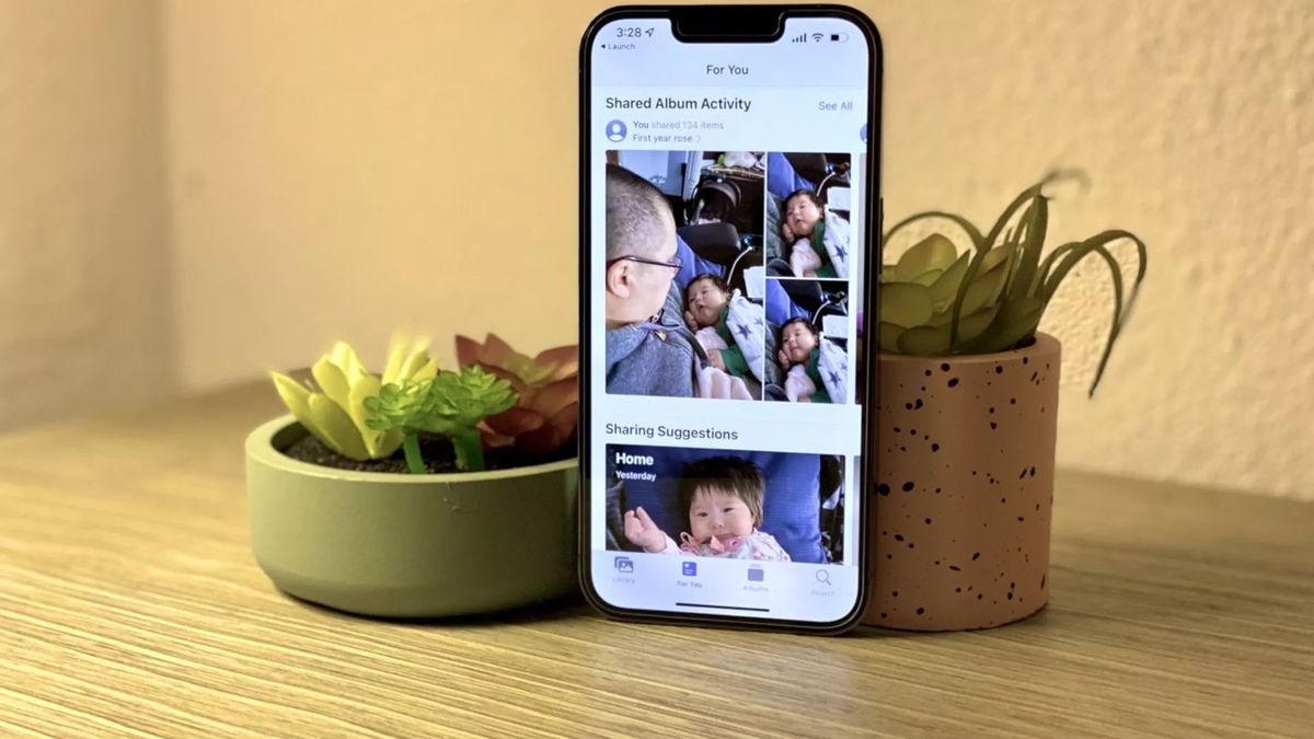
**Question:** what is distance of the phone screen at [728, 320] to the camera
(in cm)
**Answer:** 53.9 centimetres

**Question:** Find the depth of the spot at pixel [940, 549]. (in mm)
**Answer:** 537 millimetres

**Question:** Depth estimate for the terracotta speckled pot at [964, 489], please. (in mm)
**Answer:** 537 millimetres

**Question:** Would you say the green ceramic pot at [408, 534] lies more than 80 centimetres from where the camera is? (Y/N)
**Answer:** N

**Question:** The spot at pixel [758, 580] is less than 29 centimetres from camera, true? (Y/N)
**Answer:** N

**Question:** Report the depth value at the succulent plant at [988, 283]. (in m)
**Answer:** 0.547 metres

